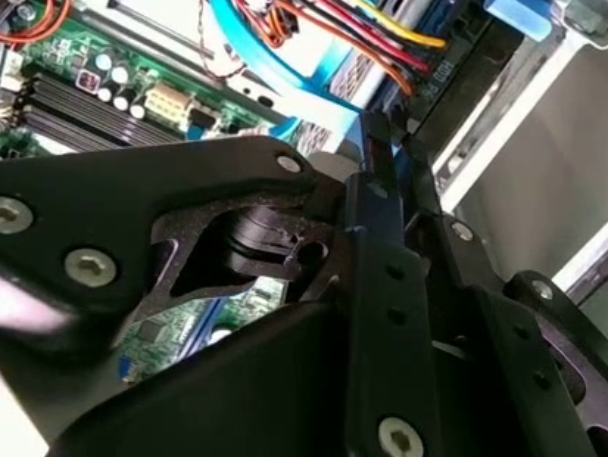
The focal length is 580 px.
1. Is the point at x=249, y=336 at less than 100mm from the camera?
Yes
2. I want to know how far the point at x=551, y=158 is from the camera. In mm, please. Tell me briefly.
The point at x=551, y=158 sits about 246mm away.
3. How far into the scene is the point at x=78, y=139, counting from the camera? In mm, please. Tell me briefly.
Somewhere near 328mm.
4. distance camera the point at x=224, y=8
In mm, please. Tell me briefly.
About 148mm.
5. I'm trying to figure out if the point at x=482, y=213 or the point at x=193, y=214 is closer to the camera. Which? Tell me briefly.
The point at x=193, y=214, I think.
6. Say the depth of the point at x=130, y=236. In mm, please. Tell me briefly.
It's roughly 79mm from the lens.
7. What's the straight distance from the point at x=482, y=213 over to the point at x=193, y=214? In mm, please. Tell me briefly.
I get 222mm.
